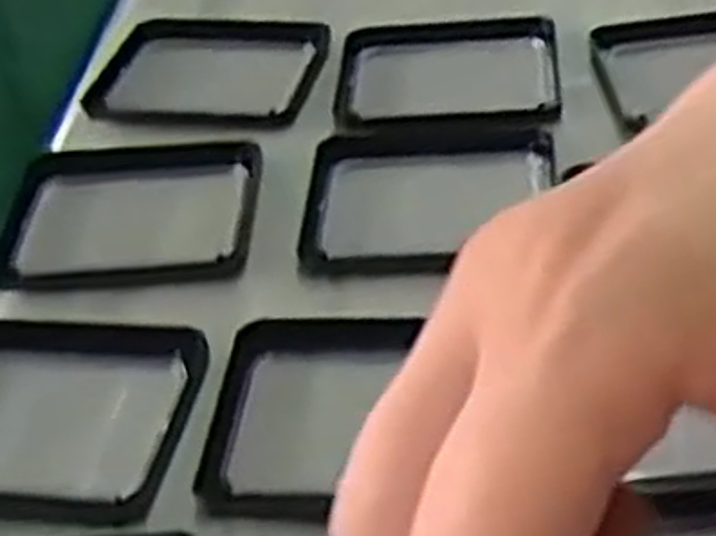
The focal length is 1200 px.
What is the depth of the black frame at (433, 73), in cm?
43.5
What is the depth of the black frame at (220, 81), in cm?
45.1
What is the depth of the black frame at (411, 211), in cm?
38.9
